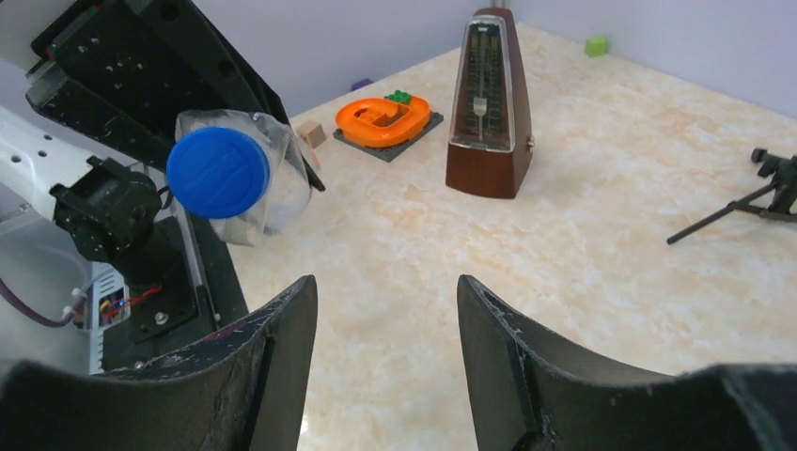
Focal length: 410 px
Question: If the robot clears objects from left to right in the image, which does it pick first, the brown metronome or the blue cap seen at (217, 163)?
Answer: the blue cap

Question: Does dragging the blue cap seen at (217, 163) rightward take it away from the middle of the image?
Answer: no

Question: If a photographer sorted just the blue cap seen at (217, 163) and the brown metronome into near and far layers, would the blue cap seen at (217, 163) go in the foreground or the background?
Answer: the foreground

